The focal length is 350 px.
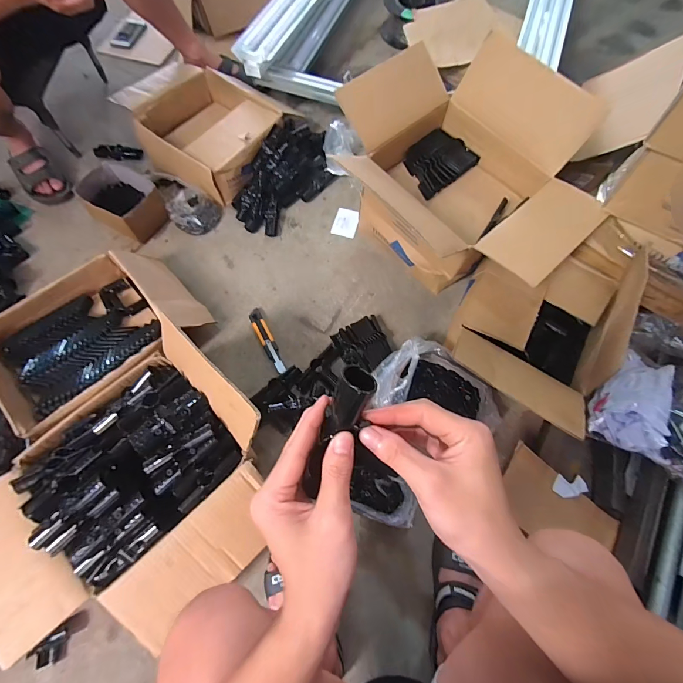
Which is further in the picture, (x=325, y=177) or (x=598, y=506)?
(x=325, y=177)

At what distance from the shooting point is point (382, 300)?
2.998ft

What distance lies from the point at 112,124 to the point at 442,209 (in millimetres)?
1116

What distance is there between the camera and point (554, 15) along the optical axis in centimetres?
104.1

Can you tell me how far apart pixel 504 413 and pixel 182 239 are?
95.7 centimetres

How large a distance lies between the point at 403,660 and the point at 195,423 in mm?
567

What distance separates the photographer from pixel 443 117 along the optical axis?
843 millimetres

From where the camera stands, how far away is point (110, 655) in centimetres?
63.5

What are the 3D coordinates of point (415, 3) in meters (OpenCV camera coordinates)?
(0.263, -1.198, 1.245)

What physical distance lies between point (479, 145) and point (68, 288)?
39.55 inches

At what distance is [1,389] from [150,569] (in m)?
0.470

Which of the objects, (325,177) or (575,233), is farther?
(325,177)

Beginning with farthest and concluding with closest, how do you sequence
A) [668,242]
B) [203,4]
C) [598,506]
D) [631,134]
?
[203,4], [631,134], [598,506], [668,242]

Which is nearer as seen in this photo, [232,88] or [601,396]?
[601,396]

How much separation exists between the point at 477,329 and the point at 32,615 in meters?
0.924

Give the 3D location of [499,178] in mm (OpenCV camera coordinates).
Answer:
(373, -385, 830)

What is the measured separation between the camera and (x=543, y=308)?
0.779 m

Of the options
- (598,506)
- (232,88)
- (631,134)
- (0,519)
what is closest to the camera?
(0,519)

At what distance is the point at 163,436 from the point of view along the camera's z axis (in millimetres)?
606

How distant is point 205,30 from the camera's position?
125.9 cm

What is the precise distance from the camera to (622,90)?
954 millimetres

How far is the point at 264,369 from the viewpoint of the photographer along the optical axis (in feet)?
2.738

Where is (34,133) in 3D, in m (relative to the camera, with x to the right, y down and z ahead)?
(-0.918, -0.623, 1.051)
